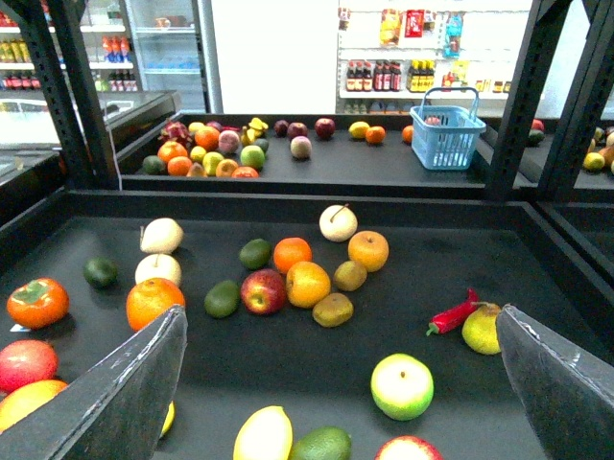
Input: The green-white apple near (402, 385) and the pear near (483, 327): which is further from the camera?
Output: The more distant is the pear.
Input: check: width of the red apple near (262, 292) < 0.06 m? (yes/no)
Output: no
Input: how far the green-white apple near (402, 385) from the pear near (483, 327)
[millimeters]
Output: Roughly 185 mm.
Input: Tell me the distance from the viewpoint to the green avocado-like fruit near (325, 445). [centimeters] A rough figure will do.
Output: Around 44 cm.
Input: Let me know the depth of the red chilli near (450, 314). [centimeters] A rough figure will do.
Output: 66 cm or so.
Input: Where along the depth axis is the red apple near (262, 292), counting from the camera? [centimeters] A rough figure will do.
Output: The red apple near (262, 292) sits about 66 cm away.
